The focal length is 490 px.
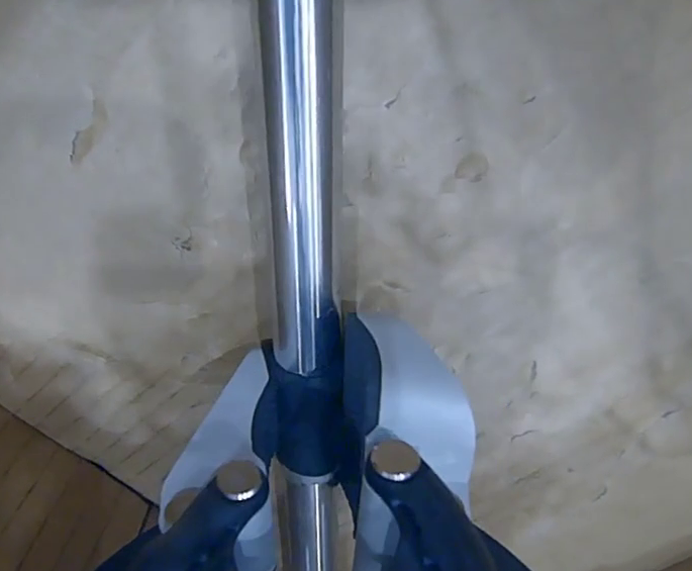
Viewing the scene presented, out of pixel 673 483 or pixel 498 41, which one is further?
pixel 673 483

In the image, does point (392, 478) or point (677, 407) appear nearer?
point (392, 478)

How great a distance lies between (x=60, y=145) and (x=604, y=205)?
5.59 inches

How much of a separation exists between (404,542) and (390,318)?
0.232 ft

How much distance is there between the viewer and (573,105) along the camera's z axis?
12.2 cm

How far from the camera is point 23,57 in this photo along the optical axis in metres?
0.12

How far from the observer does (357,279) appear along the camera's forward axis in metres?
0.14

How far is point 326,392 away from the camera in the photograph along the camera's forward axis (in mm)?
129

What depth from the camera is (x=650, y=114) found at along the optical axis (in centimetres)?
12.2

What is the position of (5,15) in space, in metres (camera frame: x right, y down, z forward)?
(-0.078, -0.061, 0.111)

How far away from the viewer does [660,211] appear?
132mm

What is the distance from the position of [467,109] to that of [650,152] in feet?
0.16

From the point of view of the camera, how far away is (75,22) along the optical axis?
0.11 m

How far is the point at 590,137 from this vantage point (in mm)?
125

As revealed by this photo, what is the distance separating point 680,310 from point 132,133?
0.16m

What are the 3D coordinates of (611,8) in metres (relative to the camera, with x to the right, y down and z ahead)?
(0.058, -0.061, 0.112)

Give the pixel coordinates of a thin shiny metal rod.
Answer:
[290, 99]

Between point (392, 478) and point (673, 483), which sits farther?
point (673, 483)
